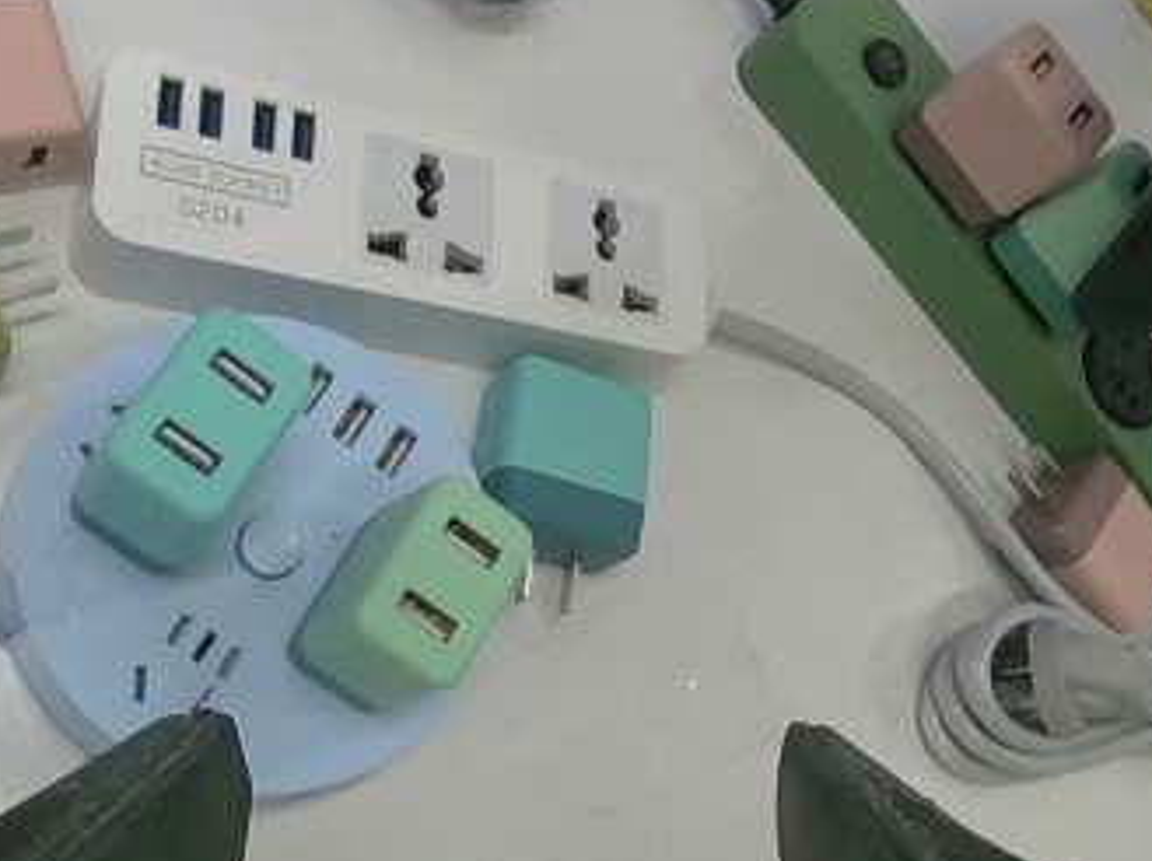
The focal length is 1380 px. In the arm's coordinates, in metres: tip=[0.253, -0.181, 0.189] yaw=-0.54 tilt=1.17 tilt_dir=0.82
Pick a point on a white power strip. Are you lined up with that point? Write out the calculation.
White power strip: pixel (404, 236)
Spot straight below the gripper: (176, 824)
Offset right in the image: about 0.037 m
Offset up in the image: about 0.139 m
Image right, in the arm's axes = (cos(yaw), sin(yaw)) = (cos(-0.54), sin(-0.54)) = (0.858, -0.514)
Image up, in the arm's axes = (-sin(yaw), cos(yaw)) = (0.514, 0.858)
Move = offset right * image right + offset up * image up = 0.037 * (0.858, -0.514) + 0.139 * (0.514, 0.858) = (0.103, 0.100) m
Target = tip + move = (0.253, -0.181) + (0.103, 0.100) = (0.356, -0.081) m
Length of the move = sqrt(0.103^2 + 0.100^2) = 0.144 m
Lined up (within 0.02 m)? 0.144 >= 0.02, so no
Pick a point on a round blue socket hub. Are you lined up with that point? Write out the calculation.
Round blue socket hub: pixel (124, 645)
Spot straight below the gripper: (176, 824)
Offset right in the image: about -0.019 m
Offset up in the image: about 0.034 m
Image right, in the arm's axes = (cos(yaw), sin(yaw)) = (cos(-0.54), sin(-0.54)) = (0.858, -0.514)
Image up, in the arm's axes = (-sin(yaw), cos(yaw)) = (0.514, 0.858)
Move = offset right * image right + offset up * image up = -0.019 * (0.858, -0.514) + 0.034 * (0.514, 0.858) = (0.001, 0.039) m
Target = tip + move = (0.253, -0.181) + (0.001, 0.039) = (0.254, -0.142) m
Length of the move = sqrt(0.001^2 + 0.039^2) = 0.039 m
Lined up (within 0.02 m)? 0.039 >= 0.02, so no
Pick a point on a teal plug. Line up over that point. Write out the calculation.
Teal plug: pixel (201, 428)
Spot straight below the gripper: (176, 824)
Offset right in the image: about -0.015 m
Offset up in the image: about 0.067 m
Image right, in the arm's axes = (cos(yaw), sin(yaw)) = (cos(-0.54), sin(-0.54)) = (0.858, -0.514)
Image up, in the arm's axes = (-sin(yaw), cos(yaw)) = (0.514, 0.858)
Move = offset right * image right + offset up * image up = -0.015 * (0.858, -0.514) + 0.067 * (0.514, 0.858) = (0.022, 0.065) m
Target = tip + move = (0.253, -0.181) + (0.022, 0.065) = (0.275, -0.116) m
Length of the move = sqrt(0.022^2 + 0.065^2) = 0.069 m
Lined up before the move (within 0.02 m)? 0.069 >= 0.02, so no
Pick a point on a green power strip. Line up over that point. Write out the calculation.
Green power strip: pixel (817, 71)
Spot straight below the gripper: (176, 824)
Offset right in the image: about 0.163 m
Offset up in the image: about 0.222 m
Image right, in the arm's axes = (cos(yaw), sin(yaw)) = (cos(-0.54), sin(-0.54)) = (0.858, -0.514)
Image up, in the arm's axes = (-sin(yaw), cos(yaw)) = (0.514, 0.858)
Move = offset right * image right + offset up * image up = 0.163 * (0.858, -0.514) + 0.222 * (0.514, 0.858) = (0.254, 0.107) m
Target = tip + move = (0.253, -0.181) + (0.254, 0.107) = (0.507, -0.074) m
Length of the move = sqrt(0.254^2 + 0.107^2) = 0.276 m
Lined up before the move (within 0.02 m)? 0.276 >= 0.02, so no
